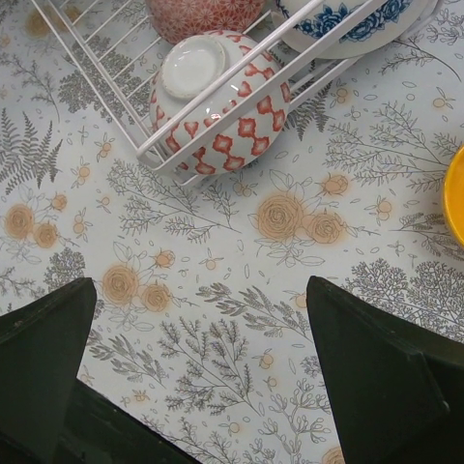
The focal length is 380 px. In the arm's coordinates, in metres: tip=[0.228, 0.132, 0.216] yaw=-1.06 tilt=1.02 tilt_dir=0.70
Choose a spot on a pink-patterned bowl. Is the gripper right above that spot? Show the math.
Pink-patterned bowl: at (178, 19)
Spot straight below the gripper: (268, 283)
Gap right in the picture ≈ -0.059 m
Gap up in the picture ≈ 0.214 m
Picture right, in the arm's axes = (cos(yaw), sin(yaw)) = (cos(-1.06), sin(-1.06)) = (0.489, -0.872)
Picture up, in the arm's axes = (-sin(yaw), cos(yaw)) = (0.872, 0.489)
Move = gap right × picture right + gap up × picture up = -0.059 × (0.489, -0.872) + 0.214 × (0.872, 0.489) = (0.158, 0.156) m
Target = tip + move = (0.228, 0.132) + (0.158, 0.156) = (0.386, 0.288) m
Distance to move = √(0.158² + 0.156²) = 0.222 m
Lined up (within 0.02 m)? 0.222 ≥ 0.02, so no
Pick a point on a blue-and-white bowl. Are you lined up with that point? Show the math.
Blue-and-white bowl: at (394, 16)
Spot straight below the gripper: (268, 283)
Gap right in the picture ≈ 0.101 m
Gap up in the picture ≈ 0.182 m
Picture right, in the arm's axes = (cos(yaw), sin(yaw)) = (cos(-1.06), sin(-1.06)) = (0.489, -0.872)
Picture up, in the arm's axes = (-sin(yaw), cos(yaw)) = (0.872, 0.489)
Move = gap right × picture right + gap up × picture up = 0.101 × (0.489, -0.872) + 0.182 × (0.872, 0.489) = (0.208, 0.001) m
Target = tip + move = (0.228, 0.132) + (0.208, 0.001) = (0.436, 0.133) m
Distance to move = √(0.208² + 0.001²) = 0.208 m
Lined up (within 0.02 m)? 0.208 ≥ 0.02, so no
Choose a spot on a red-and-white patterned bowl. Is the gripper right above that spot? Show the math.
Red-and-white patterned bowl: at (197, 62)
Spot straight below the gripper: (268, 283)
Gap right in the picture ≈ -0.032 m
Gap up in the picture ≈ 0.154 m
Picture right, in the arm's axes = (cos(yaw), sin(yaw)) = (cos(-1.06), sin(-1.06)) = (0.489, -0.872)
Picture up, in the arm's axes = (-sin(yaw), cos(yaw)) = (0.872, 0.489)
Move = gap right × picture right + gap up × picture up = -0.032 × (0.489, -0.872) + 0.154 × (0.872, 0.489) = (0.119, 0.103) m
Target = tip + move = (0.228, 0.132) + (0.119, 0.103) = (0.347, 0.235) m
Distance to move = √(0.119² + 0.103²) = 0.157 m
Lined up (within 0.02 m)? 0.157 ≥ 0.02, so no
